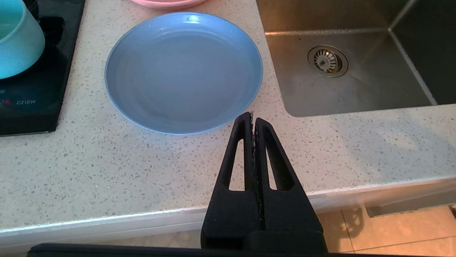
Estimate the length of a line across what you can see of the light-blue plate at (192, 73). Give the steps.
True span ≈ 19.2 cm
Endpoints: (104, 73), (262, 73)
Span in the image = 262 - 104 = 158 px
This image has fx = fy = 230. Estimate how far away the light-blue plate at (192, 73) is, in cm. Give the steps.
Depth = focal length · true span / span in the image = 230 · 19.2 / 158 = 27.9 cm
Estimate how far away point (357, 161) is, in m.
0.275
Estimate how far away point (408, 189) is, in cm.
29.0
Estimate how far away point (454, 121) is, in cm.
30.8
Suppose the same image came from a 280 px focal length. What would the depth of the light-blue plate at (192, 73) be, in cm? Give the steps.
Depth = focal length · true span / span in the image = 280 · 19.2 / 158 = 34.0 cm
